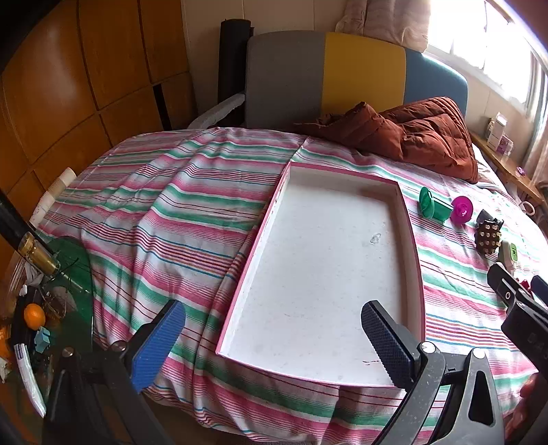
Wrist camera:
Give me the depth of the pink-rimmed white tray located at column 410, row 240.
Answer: Maybe 23 centimetres.
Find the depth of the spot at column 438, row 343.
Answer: Depth: 16 centimetres.
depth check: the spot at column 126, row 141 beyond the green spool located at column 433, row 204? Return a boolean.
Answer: True
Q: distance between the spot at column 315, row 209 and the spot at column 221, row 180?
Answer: ~18 centimetres
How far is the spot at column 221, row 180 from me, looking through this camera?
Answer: I'd say 37 centimetres.
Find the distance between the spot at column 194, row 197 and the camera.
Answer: I'd say 35 centimetres.
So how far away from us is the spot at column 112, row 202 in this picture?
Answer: 36 centimetres or so.
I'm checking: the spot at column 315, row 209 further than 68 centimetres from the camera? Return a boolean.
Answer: False
